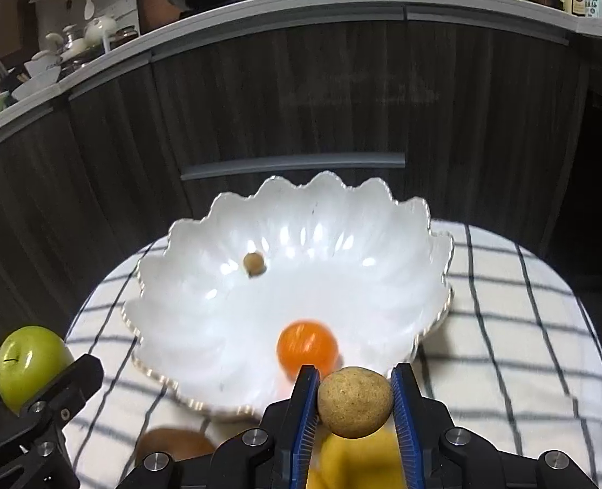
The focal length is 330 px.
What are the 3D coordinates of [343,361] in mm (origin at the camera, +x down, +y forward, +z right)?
(92, 250, 32)

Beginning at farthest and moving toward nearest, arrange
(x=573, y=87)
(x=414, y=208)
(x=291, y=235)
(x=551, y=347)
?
(x=573, y=87) → (x=291, y=235) → (x=414, y=208) → (x=551, y=347)

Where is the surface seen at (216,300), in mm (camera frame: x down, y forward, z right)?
(56, 335, -89)

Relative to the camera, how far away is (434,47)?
55.3 centimetres

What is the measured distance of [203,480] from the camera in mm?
63

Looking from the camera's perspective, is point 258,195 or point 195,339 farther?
point 258,195

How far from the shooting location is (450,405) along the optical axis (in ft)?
0.677

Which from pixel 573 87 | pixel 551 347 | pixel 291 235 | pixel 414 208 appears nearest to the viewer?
pixel 551 347

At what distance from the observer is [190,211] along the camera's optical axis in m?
0.944

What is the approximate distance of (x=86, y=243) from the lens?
3.103ft

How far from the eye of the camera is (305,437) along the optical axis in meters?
0.079

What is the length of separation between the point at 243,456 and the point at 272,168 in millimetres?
775

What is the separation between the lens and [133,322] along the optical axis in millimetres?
250

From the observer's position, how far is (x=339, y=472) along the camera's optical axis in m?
0.150

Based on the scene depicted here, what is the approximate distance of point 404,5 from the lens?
51.4cm

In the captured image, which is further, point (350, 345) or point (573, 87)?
point (573, 87)

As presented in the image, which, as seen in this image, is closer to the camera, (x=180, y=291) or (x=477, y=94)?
(x=180, y=291)

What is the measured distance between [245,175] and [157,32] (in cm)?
44.5

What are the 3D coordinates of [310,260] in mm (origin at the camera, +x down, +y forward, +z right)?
(17, 363, 10)

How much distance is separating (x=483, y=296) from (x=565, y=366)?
108 mm

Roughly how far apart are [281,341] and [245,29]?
0.672 metres

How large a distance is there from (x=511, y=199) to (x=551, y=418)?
67.3 cm

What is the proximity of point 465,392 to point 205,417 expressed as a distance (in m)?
0.207
